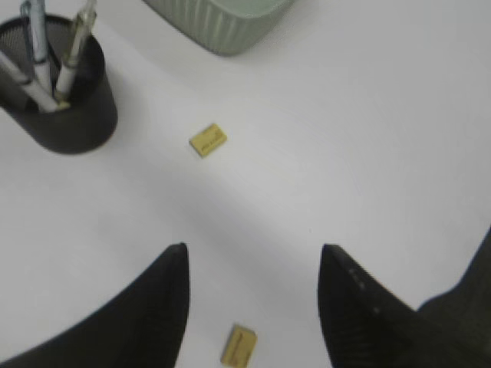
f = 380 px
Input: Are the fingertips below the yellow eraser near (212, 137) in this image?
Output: Yep.
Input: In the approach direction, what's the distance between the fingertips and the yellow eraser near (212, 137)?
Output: 0.256 m along the approach axis.
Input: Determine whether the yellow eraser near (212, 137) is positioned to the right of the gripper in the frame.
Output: Nope.
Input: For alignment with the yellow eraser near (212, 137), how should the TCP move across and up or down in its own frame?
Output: Go 0.037 m to the left and 0.029 m down.
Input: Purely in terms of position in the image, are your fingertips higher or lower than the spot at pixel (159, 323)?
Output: The fingertips are higher in the image.
